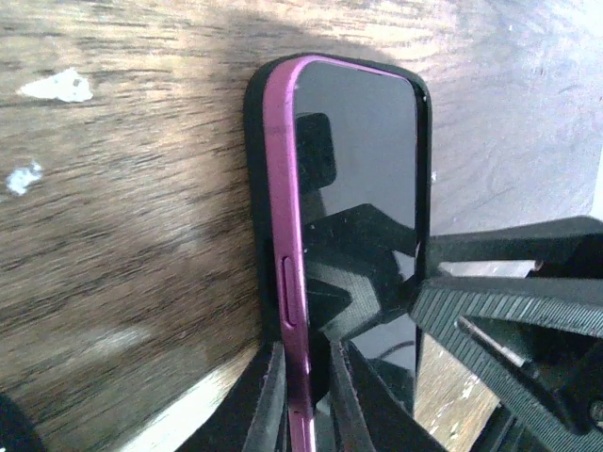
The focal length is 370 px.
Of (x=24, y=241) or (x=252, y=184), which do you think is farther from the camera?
(x=252, y=184)

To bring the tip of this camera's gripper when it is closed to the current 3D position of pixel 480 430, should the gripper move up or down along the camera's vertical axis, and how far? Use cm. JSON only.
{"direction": "down", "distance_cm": 12.7}

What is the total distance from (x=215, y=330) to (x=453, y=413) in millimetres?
209

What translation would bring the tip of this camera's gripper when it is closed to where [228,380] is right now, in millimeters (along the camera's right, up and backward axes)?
(-22, -7, -6)

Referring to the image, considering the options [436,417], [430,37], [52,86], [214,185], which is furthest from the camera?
[436,417]

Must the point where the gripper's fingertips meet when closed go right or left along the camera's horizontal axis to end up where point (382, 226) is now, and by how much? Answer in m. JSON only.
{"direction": "right", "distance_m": 0.023}

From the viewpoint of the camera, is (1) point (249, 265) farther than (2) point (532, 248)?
No

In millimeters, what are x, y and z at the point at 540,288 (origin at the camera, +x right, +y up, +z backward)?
(72, -18, -112)

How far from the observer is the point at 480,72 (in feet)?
0.59

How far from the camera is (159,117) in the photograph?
0.251 ft

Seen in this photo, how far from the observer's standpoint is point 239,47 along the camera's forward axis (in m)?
0.09

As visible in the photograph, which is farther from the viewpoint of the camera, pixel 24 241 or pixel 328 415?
pixel 328 415

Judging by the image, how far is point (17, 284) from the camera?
6.4 cm

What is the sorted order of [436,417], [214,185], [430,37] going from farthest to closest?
1. [436,417]
2. [430,37]
3. [214,185]

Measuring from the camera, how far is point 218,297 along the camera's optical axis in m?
0.09

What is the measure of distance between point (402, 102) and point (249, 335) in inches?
3.31

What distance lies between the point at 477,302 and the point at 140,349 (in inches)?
3.81

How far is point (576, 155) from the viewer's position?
36.2 cm

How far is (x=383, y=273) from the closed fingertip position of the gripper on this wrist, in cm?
4.0

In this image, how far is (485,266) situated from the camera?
0.22 metres

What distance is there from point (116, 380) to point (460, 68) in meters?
0.17

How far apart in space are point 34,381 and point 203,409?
0.04m

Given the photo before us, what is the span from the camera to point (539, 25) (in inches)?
8.90

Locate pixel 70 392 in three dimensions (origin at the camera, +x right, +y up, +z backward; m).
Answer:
(-0.047, -0.033, -0.073)

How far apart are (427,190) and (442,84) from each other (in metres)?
0.05

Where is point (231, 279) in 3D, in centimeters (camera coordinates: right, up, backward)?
(-1.9, -1.3, -9.6)

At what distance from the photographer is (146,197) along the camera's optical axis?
7.7cm
